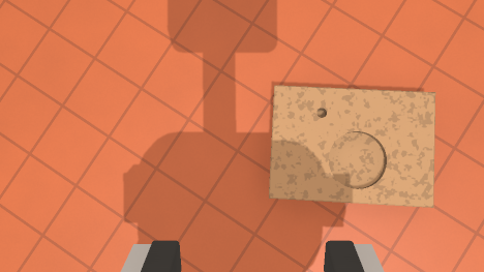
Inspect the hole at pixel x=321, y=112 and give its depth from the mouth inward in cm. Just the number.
0.6
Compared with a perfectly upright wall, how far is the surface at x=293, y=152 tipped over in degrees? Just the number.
90
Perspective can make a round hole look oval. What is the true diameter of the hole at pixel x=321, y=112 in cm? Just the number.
0.5
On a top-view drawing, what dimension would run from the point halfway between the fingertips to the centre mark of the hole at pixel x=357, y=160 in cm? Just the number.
5.5
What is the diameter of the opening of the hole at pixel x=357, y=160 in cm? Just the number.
2.6
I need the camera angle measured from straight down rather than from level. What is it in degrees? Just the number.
6
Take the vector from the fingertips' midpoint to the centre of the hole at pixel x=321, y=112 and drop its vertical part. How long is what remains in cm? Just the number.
6.0
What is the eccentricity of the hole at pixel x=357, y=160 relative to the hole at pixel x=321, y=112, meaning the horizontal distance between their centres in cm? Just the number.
2.7
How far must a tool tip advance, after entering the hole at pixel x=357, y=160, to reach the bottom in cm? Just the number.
0.4
